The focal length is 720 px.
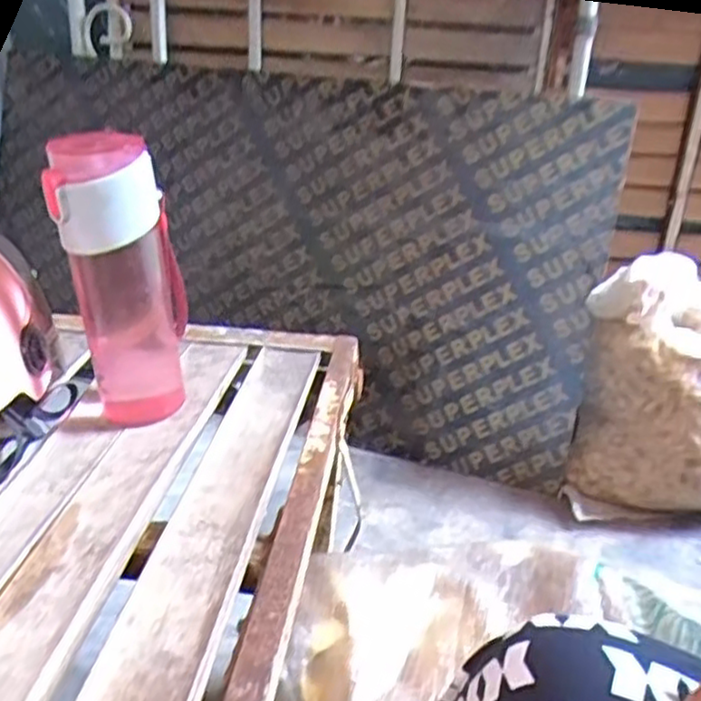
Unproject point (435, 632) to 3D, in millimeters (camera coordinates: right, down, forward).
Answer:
(78, 261, 668)

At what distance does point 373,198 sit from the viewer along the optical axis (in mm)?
1249

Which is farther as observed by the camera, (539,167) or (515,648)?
(539,167)

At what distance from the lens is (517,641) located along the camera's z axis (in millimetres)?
355

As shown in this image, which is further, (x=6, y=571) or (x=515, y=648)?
(x=6, y=571)

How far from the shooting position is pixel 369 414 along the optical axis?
1.302 metres

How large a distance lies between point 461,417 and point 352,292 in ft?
0.964

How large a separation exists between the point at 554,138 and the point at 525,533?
2.174ft

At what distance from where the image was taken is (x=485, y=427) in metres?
1.253

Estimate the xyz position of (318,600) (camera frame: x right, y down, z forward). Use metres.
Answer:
(-0.030, 0.235, 0.681)

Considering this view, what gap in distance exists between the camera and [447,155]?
1197 mm

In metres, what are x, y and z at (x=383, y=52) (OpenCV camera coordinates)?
(0.066, -0.596, 1.448)

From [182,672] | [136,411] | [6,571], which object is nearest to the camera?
[182,672]

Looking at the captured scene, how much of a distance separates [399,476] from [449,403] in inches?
6.22

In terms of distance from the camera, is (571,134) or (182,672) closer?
(182,672)

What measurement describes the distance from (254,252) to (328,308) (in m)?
0.180

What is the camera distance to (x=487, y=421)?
1.253 m

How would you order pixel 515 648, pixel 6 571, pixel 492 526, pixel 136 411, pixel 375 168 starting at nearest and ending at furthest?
1. pixel 515 648
2. pixel 6 571
3. pixel 136 411
4. pixel 492 526
5. pixel 375 168

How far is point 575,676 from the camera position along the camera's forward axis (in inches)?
12.67

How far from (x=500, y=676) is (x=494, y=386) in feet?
3.008

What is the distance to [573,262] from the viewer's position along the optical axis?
119.7 centimetres

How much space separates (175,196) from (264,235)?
18.6 centimetres

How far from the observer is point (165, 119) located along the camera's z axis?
1.346m
